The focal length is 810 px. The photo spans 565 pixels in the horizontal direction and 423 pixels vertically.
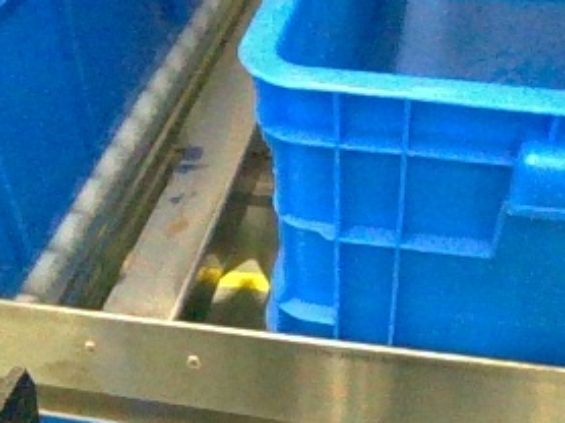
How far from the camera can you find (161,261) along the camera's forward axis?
1.560 ft

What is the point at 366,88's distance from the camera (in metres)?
0.296

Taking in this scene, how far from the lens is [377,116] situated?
309 mm

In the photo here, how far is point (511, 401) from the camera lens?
0.343 metres

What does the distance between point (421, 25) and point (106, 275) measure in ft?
1.199

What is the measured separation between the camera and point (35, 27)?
0.443 meters

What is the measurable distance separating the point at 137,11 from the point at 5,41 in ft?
0.661

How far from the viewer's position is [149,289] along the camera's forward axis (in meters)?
0.458

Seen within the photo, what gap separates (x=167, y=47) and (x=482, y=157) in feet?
1.411

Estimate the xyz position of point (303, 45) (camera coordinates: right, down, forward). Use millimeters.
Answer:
(10, -77, 380)

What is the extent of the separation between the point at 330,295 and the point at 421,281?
4.7 cm

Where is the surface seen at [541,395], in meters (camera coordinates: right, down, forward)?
(0.110, 0.078, 0.338)

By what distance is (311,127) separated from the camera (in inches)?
12.55

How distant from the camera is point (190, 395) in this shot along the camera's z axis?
394mm

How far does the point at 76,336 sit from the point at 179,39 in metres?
0.328

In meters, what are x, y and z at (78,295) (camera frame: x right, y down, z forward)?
(-0.115, 0.048, 0.459)

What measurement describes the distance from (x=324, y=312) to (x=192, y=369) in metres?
0.068

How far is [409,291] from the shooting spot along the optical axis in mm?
364
